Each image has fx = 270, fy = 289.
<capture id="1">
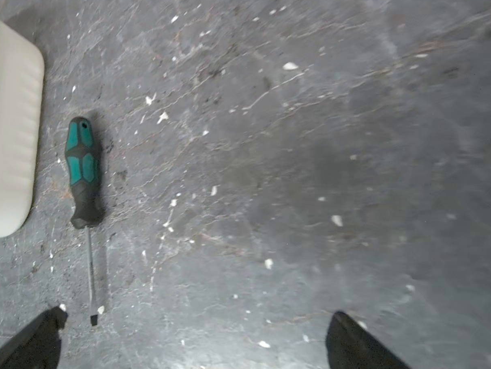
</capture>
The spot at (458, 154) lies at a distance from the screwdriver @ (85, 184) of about 26.6 centimetres.
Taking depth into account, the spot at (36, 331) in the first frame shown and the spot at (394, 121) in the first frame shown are 20.1 centimetres apart.
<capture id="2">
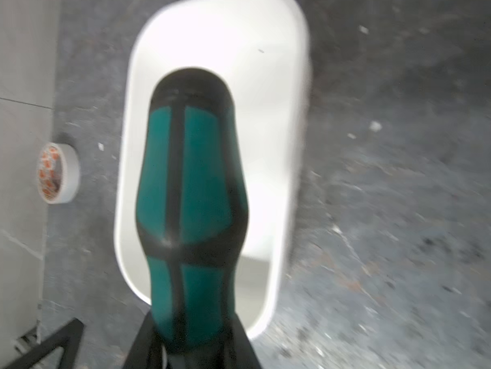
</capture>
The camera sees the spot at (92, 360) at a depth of 37.2 centimetres.
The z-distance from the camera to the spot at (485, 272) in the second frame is 20.0 centimetres.
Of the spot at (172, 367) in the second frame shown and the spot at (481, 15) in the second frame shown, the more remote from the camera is the spot at (481, 15) in the second frame shown.
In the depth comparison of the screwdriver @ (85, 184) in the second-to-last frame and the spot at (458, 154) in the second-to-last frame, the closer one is the spot at (458, 154) in the second-to-last frame.
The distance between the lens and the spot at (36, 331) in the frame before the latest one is 7.4 centimetres.
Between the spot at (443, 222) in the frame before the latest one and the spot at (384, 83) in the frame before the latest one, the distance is 8.2 centimetres.
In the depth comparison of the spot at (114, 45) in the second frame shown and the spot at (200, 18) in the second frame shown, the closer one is the spot at (200, 18) in the second frame shown.
